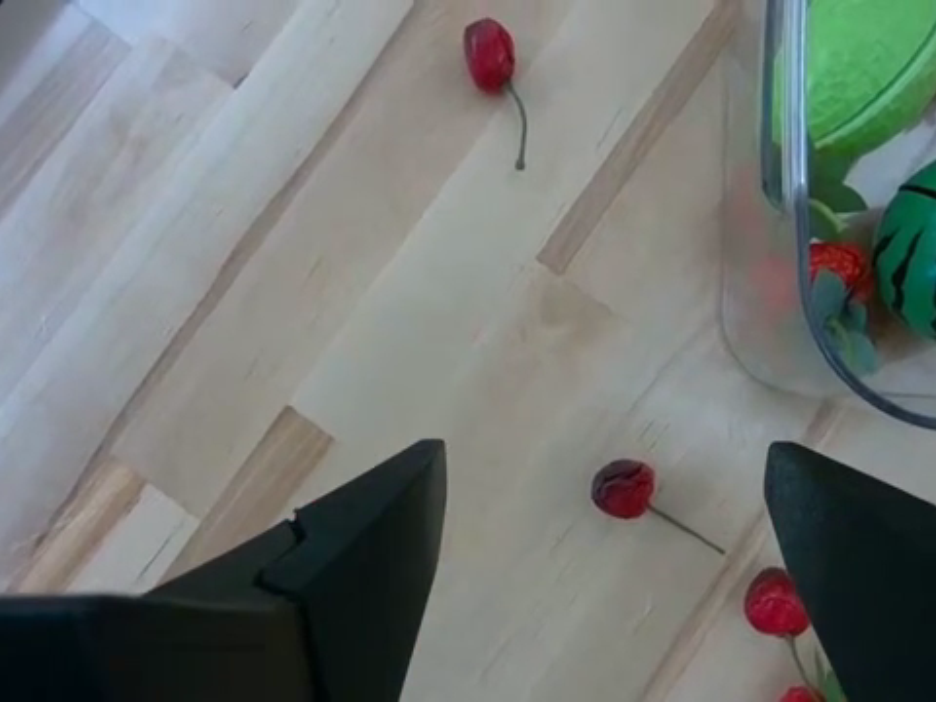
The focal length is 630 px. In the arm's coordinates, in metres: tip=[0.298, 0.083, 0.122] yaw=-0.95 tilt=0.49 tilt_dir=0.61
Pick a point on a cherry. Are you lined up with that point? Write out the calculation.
Cherry: at (623, 488)
Going straight down, the gripper lands at: (579, 459)
Offset right in the image ≈ 0.014 m
Offset up in the image ≈ -0.009 m
Image right, in the arm's axes = (cos(yaw), sin(yaw)) = (cos(-0.95), sin(-0.95)) = (0.582, -0.813)
Image up, in the arm's axes = (-sin(yaw), cos(yaw)) = (0.813, 0.582)
Move = offset right · image right + offset up · image up = 0.014 · (0.582, -0.813) + (-0.009) · (0.813, 0.582) = (0.001, -0.017) m
Target = tip + move = (0.298, 0.083) + (0.001, -0.017) = (0.299, 0.066) m
Length of the move = √(0.001² + (-0.017)²) = 0.017 m
Lined up (within 0.02 m)? 0.017 < 0.02, so yes
